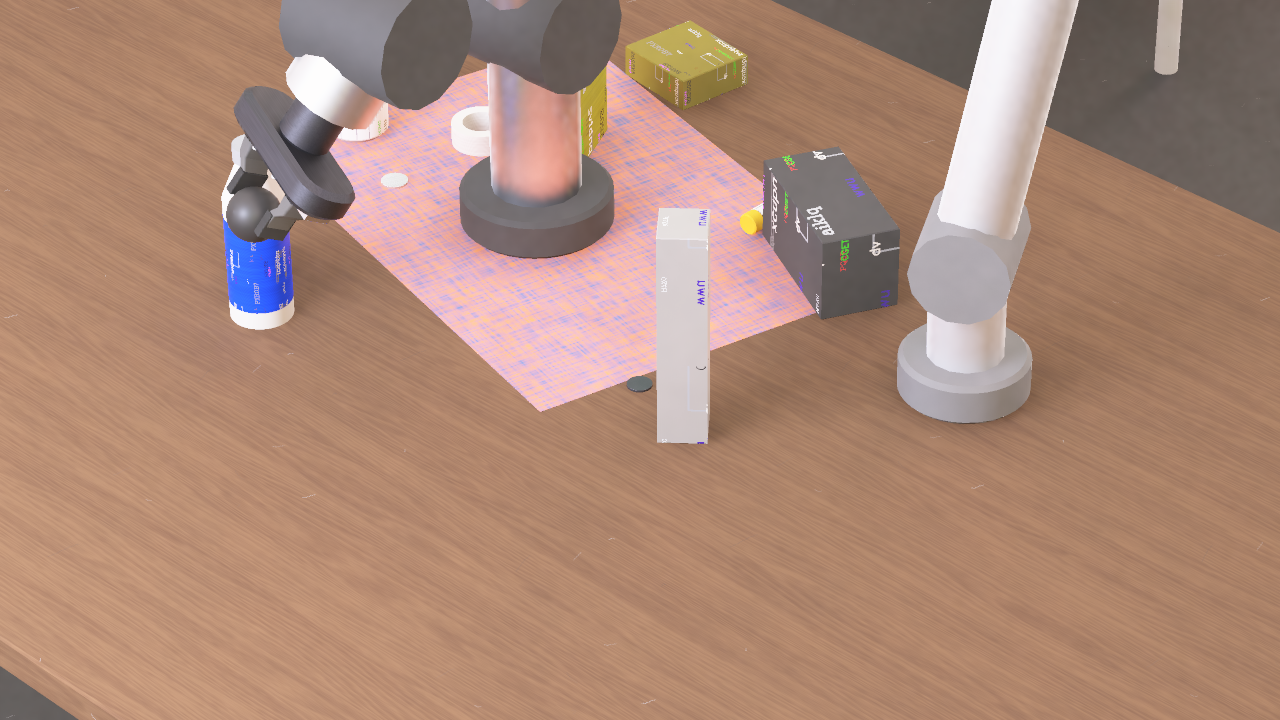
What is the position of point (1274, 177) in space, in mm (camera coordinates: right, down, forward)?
(726, -209, 4743)

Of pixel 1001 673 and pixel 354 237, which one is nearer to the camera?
pixel 1001 673

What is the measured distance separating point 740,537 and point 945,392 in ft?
0.709

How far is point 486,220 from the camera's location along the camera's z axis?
3.366 meters

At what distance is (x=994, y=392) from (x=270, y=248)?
579 mm

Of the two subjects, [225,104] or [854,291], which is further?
[225,104]

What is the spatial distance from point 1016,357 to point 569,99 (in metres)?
0.429

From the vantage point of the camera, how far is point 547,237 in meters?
3.360

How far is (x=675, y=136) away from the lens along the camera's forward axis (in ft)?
11.592

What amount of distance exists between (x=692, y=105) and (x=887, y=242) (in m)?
0.355

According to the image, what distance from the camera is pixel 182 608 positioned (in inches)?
117.80

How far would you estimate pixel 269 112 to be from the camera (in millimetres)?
3117

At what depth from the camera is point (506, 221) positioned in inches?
132.25

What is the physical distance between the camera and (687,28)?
3628 millimetres

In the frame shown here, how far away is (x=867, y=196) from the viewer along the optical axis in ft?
10.871

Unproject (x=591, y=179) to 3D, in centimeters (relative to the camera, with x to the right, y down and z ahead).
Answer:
(-4.0, -14.8, 341.0)

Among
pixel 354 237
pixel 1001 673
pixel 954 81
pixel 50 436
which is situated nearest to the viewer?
pixel 1001 673

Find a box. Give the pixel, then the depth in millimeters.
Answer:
(686, 65), 3574 millimeters
